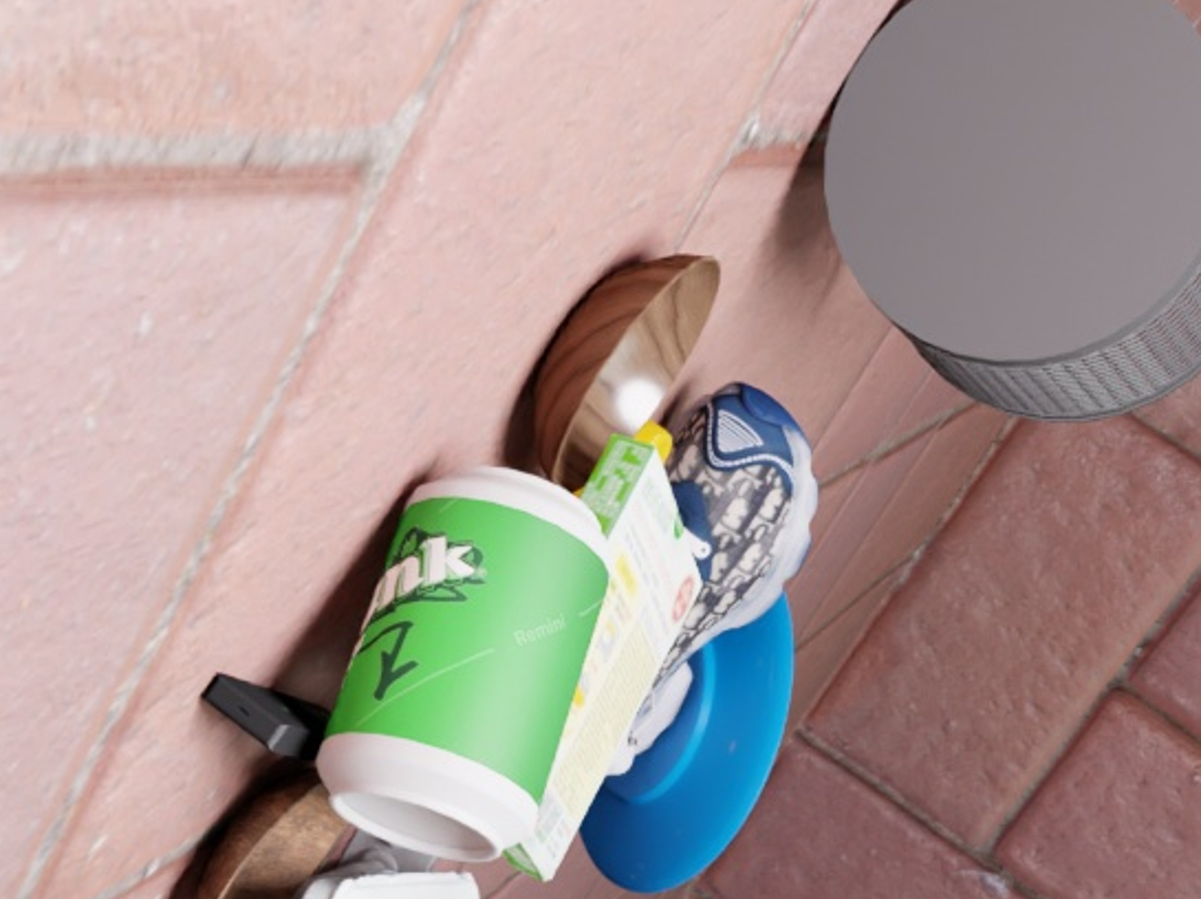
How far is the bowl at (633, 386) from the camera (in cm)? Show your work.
Edges: (683, 254), (565, 488)
Actual size ≈ 11.2 cm
Apparent size = √((683 - 565)² + (488 - 254)²) = 262 px
Focal length ≈ 2020 px
Distance = focal length · actual size / apparent size = 2020 · 11.2 / 262 = 86.4 cm
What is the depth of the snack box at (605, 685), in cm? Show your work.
Edges: (644, 425), (551, 878)
Actual size ≈ 20.7 cm
Apparent size = √((644 - 551)² + (878 - 425)²) = 462 px
Distance = focal length · actual size / apparent size = 2020 · 20.7 / 462 = 90.5 cm
